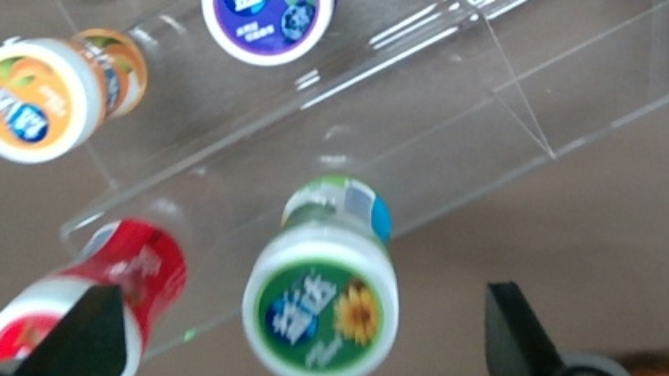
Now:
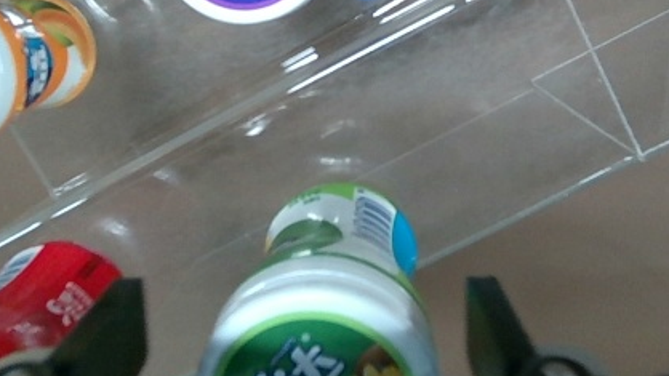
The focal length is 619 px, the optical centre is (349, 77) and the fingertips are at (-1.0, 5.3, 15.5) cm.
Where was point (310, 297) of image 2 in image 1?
[316, 248]
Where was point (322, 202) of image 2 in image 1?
[322, 189]
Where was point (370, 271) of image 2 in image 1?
[355, 233]
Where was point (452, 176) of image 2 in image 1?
[418, 171]
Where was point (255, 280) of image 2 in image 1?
[279, 238]
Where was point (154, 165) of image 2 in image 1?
[199, 163]
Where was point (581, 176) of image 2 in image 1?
[510, 170]
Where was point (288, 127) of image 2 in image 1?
[298, 134]
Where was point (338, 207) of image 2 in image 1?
[334, 193]
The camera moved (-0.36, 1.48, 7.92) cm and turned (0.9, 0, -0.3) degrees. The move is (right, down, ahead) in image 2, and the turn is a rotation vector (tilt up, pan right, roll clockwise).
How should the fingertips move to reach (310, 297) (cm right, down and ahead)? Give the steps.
In image 1: (316, 248)
Lens distortion: small
Without the rotation = (316, 248) rotated by (-0.9, 0, 0.3) degrees = (315, 258)
Disparity in y = 258 - 297 = -39 px
Pixels from centre = 258 - 77 = 181 px
Depth = (focal length * move down - pixels from centre * move ahead) / disparity = (619 * 1.48 - 181 * 7.92) / (-39) = (916.12 - 1433.52) / (-39) = -517.4 / (-39) = 13.3 cm
Right of the camera = (x - centre x) * depth / focal length = (310 - 349) * 13.3 / 619 = -0.8 cm
Down from the camera = (y - centre y) * depth / focal length = (297 - 77) * 13.3 / 619 = 4.7 cm
Offset = (right, down, depth) - fingertips = (-0.8, 4.7, 13.3) - (-1.0, 5.3, 15.5) = (0.2, -0.6, -2.2) cm
Would closing now pinch that exact spot? yes
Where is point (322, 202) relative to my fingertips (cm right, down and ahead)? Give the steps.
In image 1: (322, 189)
Lens distortion: small
Without the rotation = (322, 189) rotated by (-0.9, 0, 0.3) degrees = (321, 199)
Disparity in y = 199 - 202 = -3 px, too small to triangulate
Depth: about 19.4 cm
Right of the camera = (x - centre x) * depth / focal length = (322 - 349) * 19.4 / 619 = -0.8 cm
Down from the camera = (y - centre y) * depth / focal length = (202 - 77) * 19.4 / 619 = 3.9 cm
Offset = (right, down, depth) - fingertips = (-0.8, 3.9, 19.4) - (-1.0, 5.3, 15.5) = (0.2, -1.4, 3.9) cm
Would closing now pinch that exact spot? no
